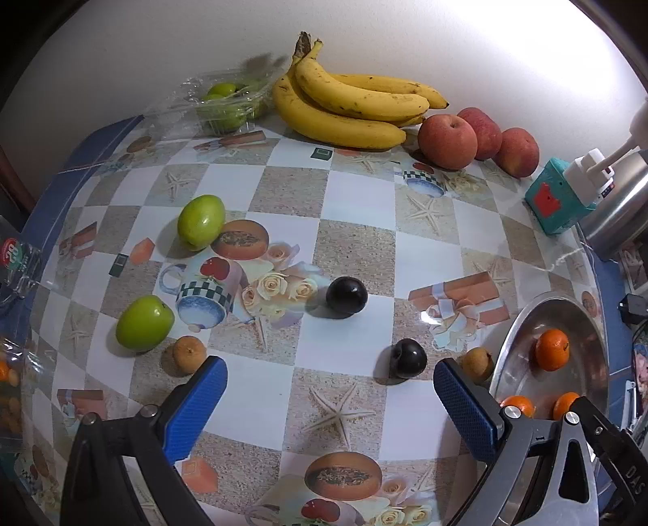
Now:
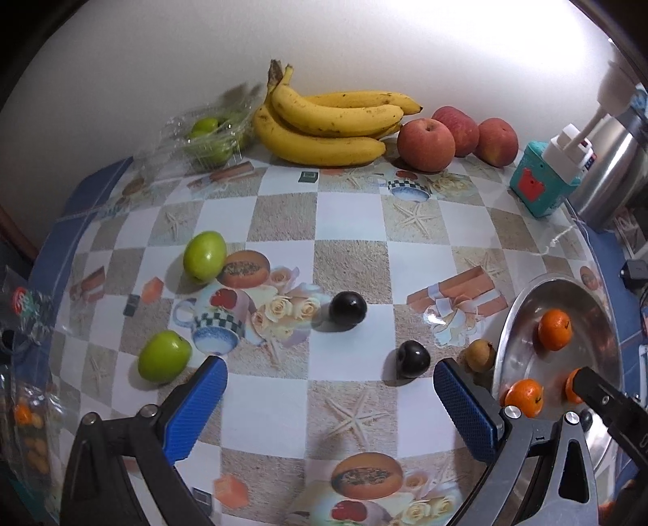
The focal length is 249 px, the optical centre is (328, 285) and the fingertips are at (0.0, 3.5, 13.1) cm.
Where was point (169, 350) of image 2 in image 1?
[150, 317]
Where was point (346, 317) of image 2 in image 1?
[344, 304]
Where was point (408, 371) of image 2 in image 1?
[402, 370]
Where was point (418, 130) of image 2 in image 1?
[443, 125]
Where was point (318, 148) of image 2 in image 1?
[337, 126]
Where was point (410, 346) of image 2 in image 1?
[407, 345]
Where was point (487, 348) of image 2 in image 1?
[486, 357]
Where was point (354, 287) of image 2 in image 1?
[356, 274]
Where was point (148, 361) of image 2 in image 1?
[127, 326]
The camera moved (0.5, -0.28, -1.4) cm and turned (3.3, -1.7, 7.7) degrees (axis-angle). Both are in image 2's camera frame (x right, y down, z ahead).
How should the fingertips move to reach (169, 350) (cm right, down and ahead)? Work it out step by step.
Same point in image 1: (150, 317)
Lens distortion: too large to triangulate
Depth by eye ≈ 15.5 cm
Right of the camera ≈ -11.9 cm
Down from the camera ≈ 4.9 cm
From the fingertips = (right, down, depth) − fingertips = (-11.9, 4.9, 15.5) − (0.0, 3.5, 13.1) = (-11.9, 1.4, 2.4) cm
Between the fingers? no
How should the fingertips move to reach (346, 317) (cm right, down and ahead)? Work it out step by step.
Same point in image 1: (344, 304)
Lens distortion: small
Without the rotation = (344, 304) rotated by (-3.3, 1.7, -7.7) degrees = (355, 316)
Shift in x = 355 − 346 = 9 px, too small to triangulate
Depth by eye ≈ 17.8 cm
Right of the camera = (x − centre x) × depth ÷ focal length = (346 − 328) × 17.8 ÷ 249 = 1.3 cm
Down from the camera = (y − centre y) × depth ÷ focal length = (317 − 285) × 17.8 ÷ 249 = 2.3 cm
From the fingertips = (right, down, depth) − fingertips = (1.3, 2.3, 17.8) − (0.0, 3.5, 13.1) = (1.3, -1.2, 4.7) cm
Between the fingers? no
